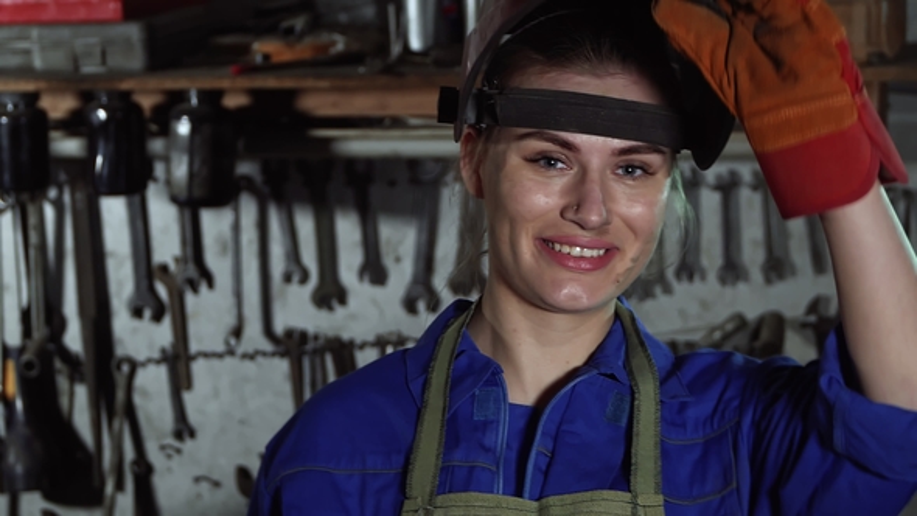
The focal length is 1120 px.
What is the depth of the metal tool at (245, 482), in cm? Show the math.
Opposite edges: (243, 465), (246, 498)
Physical size across the view ≈ 8.6 cm
Apparent size = √((246 - 243)² + (498 - 465)²) = 33 px
Distance = focal length × physical size / apparent size = 1120 × 8.6 / 33 = 291.9 cm
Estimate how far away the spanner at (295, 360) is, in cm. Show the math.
Opposite edges: (299, 329), (295, 411)
Physical size across the view ≈ 20.0 cm
Apparent size = √((299 - 295)² + (411 - 329)²) = 82 px
Distance = focal length × physical size / apparent size = 1120 × 20.0 / 82 = 273.2 cm
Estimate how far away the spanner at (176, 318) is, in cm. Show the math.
Opposite edges: (161, 263), (191, 387)
Physical size across the view ≈ 31.3 cm
Apparent size = √((191 - 161)² + (387 - 263)²) = 128 px
Distance = focal length × physical size / apparent size = 1120 × 31.3 / 128 = 273.9 cm
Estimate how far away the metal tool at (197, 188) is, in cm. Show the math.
Opposite edges: (197, 89), (197, 291)
Physical size across the view ≈ 39.4 cm
Apparent size = 291 - 89 = 202 px
Distance = focal length × physical size / apparent size = 1120 × 39.4 / 202 = 218.5 cm
